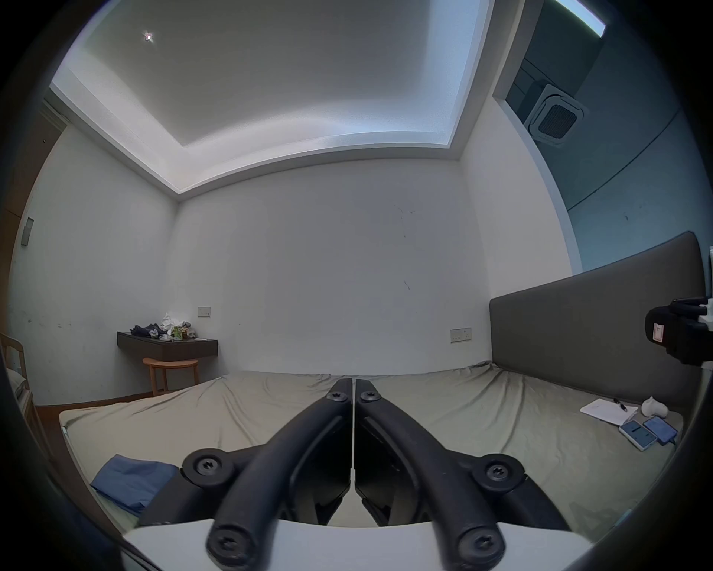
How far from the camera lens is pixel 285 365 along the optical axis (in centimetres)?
148.8

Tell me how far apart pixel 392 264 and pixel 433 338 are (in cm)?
62.9

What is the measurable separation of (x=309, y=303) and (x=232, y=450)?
3.877ft

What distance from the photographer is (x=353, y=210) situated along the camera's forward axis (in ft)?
5.476

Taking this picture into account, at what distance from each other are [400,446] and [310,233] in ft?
5.648

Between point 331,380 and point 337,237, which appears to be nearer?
point 331,380

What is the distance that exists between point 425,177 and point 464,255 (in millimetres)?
788

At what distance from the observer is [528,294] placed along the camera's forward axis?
91.7cm

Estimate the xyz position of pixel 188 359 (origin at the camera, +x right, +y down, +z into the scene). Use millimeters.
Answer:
(-1239, 536, 1177)

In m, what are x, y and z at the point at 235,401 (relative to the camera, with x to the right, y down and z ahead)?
(-0.592, 0.562, 0.824)

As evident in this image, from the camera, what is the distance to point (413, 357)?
142.9 centimetres

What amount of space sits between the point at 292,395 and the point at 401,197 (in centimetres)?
165.6

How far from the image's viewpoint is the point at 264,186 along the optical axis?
70.93 inches

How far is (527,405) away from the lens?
57.3cm

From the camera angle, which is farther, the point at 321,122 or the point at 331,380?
the point at 321,122

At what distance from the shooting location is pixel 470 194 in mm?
1609

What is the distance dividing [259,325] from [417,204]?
1636 mm

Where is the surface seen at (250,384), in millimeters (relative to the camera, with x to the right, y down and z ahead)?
(-677, 620, 1144)

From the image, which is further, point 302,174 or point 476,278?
point 302,174

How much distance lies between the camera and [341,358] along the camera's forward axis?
1469 millimetres

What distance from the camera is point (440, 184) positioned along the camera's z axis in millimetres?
1660
